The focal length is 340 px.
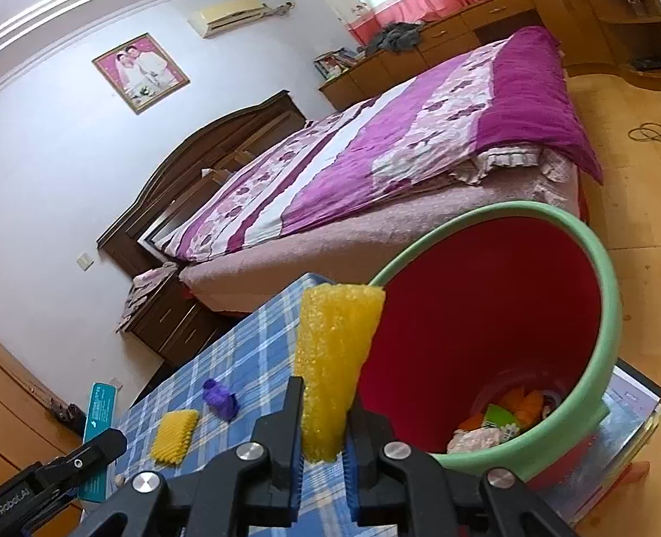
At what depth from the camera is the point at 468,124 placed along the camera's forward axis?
24.20 inches

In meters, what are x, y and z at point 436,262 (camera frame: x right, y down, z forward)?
(0.112, -0.007, 0.350)

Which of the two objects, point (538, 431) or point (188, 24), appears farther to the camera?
point (188, 24)

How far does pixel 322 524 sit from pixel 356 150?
125.6cm

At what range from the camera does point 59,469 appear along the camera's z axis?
11.3 centimetres

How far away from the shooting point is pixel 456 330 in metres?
0.376

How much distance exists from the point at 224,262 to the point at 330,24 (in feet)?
9.952

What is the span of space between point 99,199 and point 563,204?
2.371 meters

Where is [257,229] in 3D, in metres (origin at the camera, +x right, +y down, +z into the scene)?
(-0.280, -0.152, 1.285)

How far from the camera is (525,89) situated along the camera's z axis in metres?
0.643

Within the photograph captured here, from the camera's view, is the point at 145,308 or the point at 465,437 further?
the point at 145,308

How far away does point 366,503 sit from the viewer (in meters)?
0.061

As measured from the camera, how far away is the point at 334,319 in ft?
0.290

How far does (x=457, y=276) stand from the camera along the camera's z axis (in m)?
0.351

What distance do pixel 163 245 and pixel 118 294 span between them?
441 millimetres

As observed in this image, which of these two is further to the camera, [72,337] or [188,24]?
[188,24]

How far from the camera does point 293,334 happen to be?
1.399 ft

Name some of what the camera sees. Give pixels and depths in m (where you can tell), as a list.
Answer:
- bucket (496, 331): 0.372 m
- cable (652, 133)
- yellow foam net (335, 358)
